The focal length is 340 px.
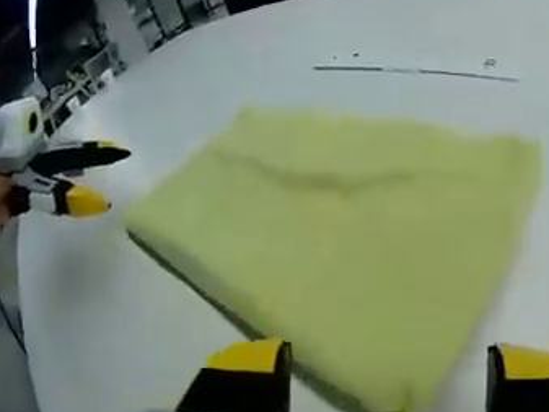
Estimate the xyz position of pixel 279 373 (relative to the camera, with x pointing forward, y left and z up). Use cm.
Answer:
(9.3, 0.1, -4.9)

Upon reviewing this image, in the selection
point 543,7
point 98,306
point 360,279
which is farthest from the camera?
point 543,7

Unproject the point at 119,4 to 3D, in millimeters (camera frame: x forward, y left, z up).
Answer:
(5214, 3238, 3552)

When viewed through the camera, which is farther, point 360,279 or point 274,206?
point 274,206

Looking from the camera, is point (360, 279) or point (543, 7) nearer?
point (360, 279)

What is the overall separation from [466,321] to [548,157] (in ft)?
0.494

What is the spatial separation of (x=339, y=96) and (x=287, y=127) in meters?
0.078

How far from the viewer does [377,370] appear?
0.517 ft

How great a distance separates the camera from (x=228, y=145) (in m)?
0.403

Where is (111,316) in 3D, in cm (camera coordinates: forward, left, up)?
(28.7, 16.0, -10.1)

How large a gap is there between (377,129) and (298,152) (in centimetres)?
7.7

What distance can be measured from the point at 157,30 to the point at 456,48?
6685 millimetres

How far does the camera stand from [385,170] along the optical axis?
25.7cm

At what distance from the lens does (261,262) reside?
0.815 feet

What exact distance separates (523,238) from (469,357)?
3.27 inches

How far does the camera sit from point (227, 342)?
214 mm

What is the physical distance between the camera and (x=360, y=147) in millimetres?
290

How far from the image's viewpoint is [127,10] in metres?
5.347

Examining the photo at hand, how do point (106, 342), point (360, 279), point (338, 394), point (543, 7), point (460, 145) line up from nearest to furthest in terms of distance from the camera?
point (338, 394) < point (360, 279) < point (460, 145) < point (106, 342) < point (543, 7)

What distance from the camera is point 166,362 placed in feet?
0.736

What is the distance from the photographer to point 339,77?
1.407 feet

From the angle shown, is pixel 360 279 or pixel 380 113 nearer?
pixel 360 279
